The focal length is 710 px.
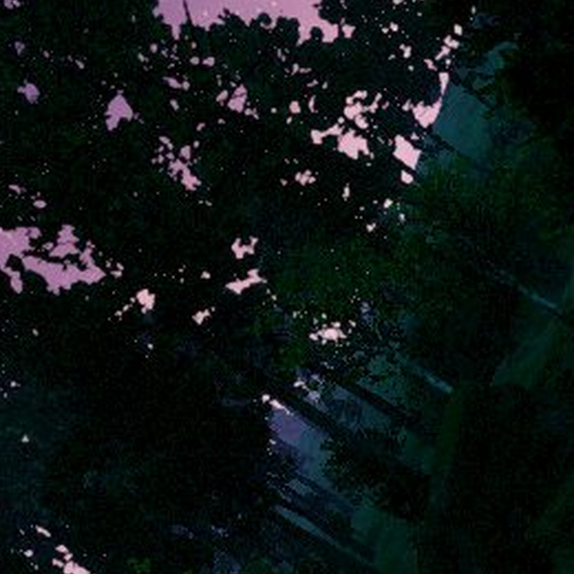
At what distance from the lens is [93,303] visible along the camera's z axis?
46.5 m

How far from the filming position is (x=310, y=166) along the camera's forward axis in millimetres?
58742

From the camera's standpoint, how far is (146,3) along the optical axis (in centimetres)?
4935

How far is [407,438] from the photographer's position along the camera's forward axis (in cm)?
6800

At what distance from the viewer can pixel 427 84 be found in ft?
237

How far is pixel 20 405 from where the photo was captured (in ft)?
246

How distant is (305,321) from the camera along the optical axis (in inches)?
1881

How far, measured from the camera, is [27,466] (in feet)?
246

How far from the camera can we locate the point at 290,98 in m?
69.3
